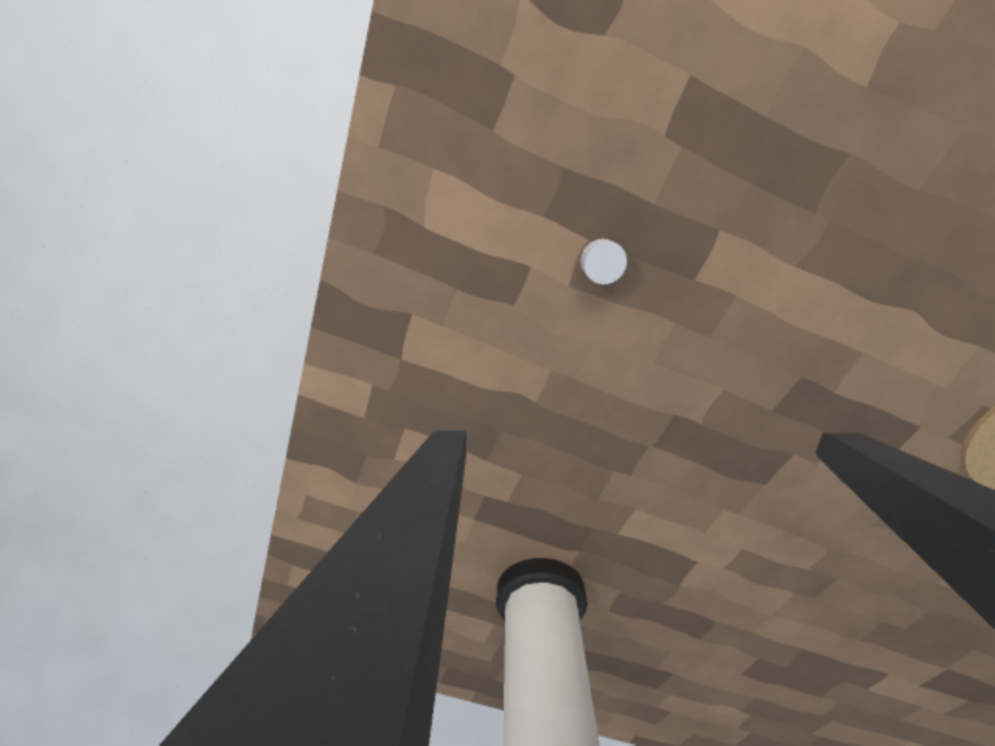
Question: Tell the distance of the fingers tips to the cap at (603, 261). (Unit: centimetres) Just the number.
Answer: 18.2

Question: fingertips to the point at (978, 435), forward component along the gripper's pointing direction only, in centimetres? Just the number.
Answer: 18.6

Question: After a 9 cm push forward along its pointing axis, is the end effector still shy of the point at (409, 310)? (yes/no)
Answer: yes

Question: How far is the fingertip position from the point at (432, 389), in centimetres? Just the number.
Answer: 23.4

